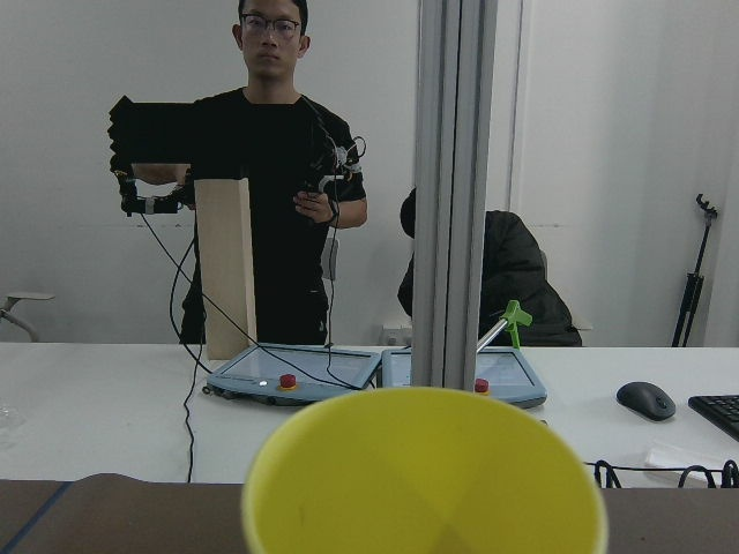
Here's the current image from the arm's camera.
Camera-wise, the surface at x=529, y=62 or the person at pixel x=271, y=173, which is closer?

The person at pixel x=271, y=173.

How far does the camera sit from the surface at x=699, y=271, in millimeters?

2476 millimeters.

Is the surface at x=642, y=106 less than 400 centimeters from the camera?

Yes.

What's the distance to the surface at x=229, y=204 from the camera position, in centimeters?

113.0 centimeters.

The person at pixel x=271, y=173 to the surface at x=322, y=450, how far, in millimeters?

1040 millimeters.

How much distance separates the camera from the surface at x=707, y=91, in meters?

2.318 meters.

